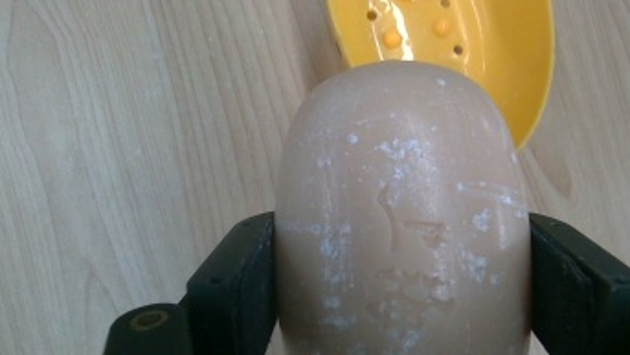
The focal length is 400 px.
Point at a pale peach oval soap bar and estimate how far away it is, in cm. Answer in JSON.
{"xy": [403, 225], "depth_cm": 6.9}
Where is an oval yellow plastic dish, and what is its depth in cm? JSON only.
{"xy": [485, 37], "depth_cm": 16.7}
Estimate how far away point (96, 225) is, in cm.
17.8
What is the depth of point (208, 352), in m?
0.067
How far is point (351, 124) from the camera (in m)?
0.072
